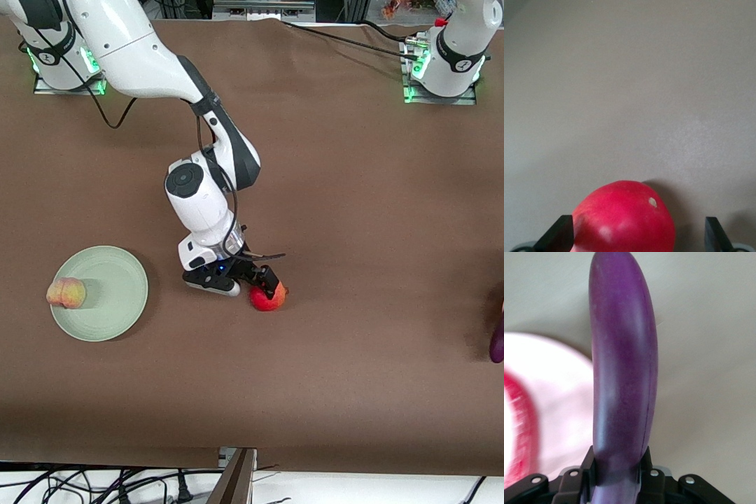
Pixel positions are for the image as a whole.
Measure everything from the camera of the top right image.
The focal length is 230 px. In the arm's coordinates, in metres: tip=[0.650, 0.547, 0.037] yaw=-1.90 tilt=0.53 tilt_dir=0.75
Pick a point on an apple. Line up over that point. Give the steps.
Apple: at (623, 229)
Where the gripper would land: (641, 221)
Offset right in the image ~ 0.001 m
Offset up in the image ~ 0.000 m
Image right, in the arm's axes = (cos(yaw), sin(yaw)) = (cos(-1.90), sin(-1.90)) = (-0.323, -0.946)
Image up, in the arm's axes = (-sin(yaw), cos(yaw)) = (0.946, -0.323)
Move = offset right * image right + offset up * image up = 0.001 * (-0.323, -0.946) + 0.000 * (0.946, -0.323) = (0.000, -0.001) m
Goal = tip + move = (0.650, 0.547) + (0.000, -0.001) = (0.650, 0.546) m
Length of the move = sqrt(0.000**2 + (-0.001)**2) = 0.001 m
Lined up to begin with (within 0.02 m)? 0.001 < 0.02, so yes
